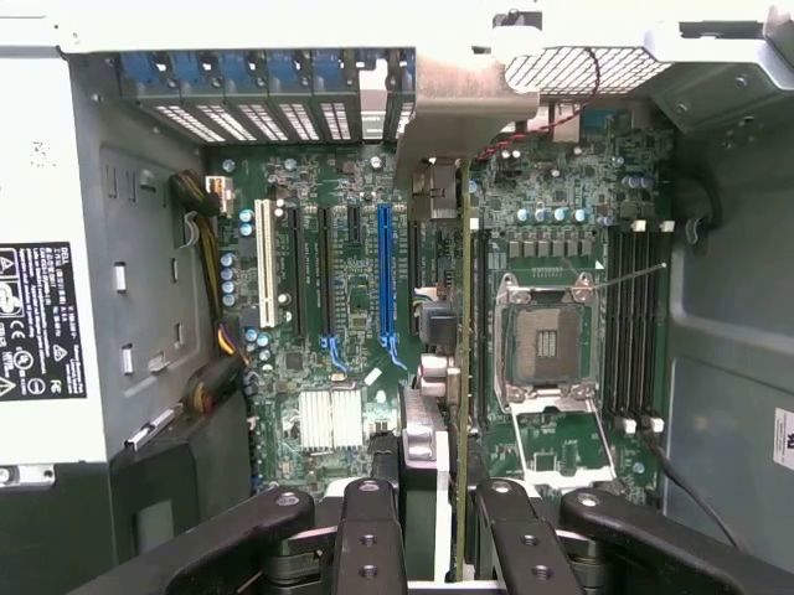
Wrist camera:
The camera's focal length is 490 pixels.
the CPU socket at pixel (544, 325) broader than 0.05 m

Yes

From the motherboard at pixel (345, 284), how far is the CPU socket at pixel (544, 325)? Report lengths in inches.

5.7 in

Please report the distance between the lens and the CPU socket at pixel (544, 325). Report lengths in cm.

35.1 cm

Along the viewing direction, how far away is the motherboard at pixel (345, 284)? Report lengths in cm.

34.3 cm

